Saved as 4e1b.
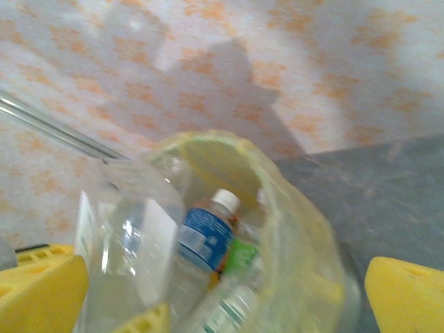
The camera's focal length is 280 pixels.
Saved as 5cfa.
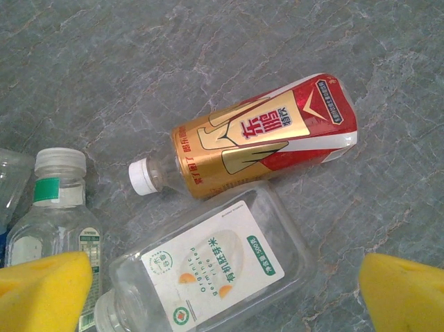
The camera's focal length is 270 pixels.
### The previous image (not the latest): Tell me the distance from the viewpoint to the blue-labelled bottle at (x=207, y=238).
29.9 centimetres

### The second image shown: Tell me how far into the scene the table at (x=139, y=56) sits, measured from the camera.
30.6 centimetres

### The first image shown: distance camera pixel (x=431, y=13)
26.1 centimetres

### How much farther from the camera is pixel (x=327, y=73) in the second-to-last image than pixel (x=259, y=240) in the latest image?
16.2 centimetres

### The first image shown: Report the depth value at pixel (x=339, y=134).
46.7 centimetres

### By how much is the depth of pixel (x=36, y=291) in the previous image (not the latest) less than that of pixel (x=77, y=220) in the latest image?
15.0 centimetres

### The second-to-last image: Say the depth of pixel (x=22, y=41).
41.6 centimetres

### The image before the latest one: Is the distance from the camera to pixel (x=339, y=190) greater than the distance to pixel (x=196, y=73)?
yes

